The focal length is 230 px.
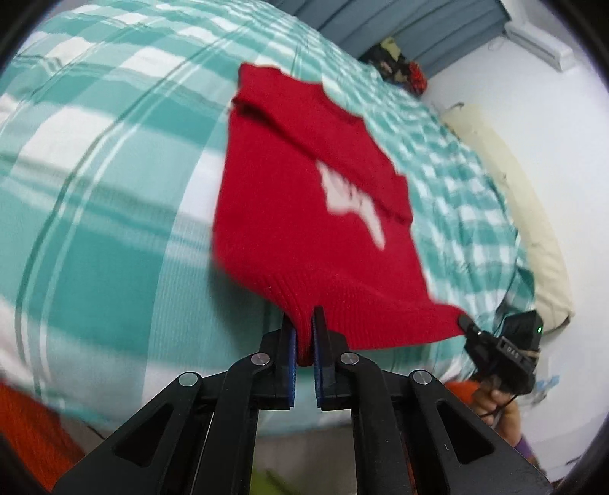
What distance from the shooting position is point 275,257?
0.159 metres

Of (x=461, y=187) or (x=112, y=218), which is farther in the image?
(x=461, y=187)

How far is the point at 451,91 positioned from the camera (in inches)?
52.32

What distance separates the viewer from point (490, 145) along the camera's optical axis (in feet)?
3.031

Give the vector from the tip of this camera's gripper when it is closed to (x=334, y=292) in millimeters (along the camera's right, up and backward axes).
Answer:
(21, 9, -20)

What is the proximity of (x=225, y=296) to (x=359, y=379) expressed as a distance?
101 mm

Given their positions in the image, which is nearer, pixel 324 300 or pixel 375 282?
pixel 324 300

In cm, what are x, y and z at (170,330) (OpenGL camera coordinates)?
(-7.3, -4.3, -11.1)

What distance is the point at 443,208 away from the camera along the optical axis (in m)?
0.638

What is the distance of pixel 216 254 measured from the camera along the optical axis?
14.1 cm

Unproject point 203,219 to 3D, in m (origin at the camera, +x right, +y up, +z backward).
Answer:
(-0.066, 0.022, -0.147)

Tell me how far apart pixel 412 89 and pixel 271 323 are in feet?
7.606

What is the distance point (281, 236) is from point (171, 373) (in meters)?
0.122

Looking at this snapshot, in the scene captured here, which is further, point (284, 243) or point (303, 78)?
point (303, 78)

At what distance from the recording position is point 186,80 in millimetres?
192

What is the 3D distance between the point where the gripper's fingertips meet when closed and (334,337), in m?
0.038

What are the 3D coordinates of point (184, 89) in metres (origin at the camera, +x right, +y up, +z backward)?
(-0.127, 0.176, -0.186)

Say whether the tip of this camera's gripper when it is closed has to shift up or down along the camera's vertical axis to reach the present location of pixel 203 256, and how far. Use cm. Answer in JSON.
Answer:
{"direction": "up", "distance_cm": 3.2}

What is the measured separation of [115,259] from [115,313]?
1.19 inches

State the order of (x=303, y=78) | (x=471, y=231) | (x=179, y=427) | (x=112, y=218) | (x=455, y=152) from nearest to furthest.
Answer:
(x=179, y=427) → (x=112, y=218) → (x=303, y=78) → (x=471, y=231) → (x=455, y=152)

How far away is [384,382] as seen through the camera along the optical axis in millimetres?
64

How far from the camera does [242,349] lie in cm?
13.6

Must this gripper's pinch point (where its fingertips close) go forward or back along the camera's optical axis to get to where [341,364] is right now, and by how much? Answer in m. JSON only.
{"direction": "back", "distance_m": 0.056}

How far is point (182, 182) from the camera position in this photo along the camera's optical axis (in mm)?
146

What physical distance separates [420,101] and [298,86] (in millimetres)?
2013

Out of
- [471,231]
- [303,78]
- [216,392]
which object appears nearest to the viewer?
[216,392]

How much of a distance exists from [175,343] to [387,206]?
325 mm
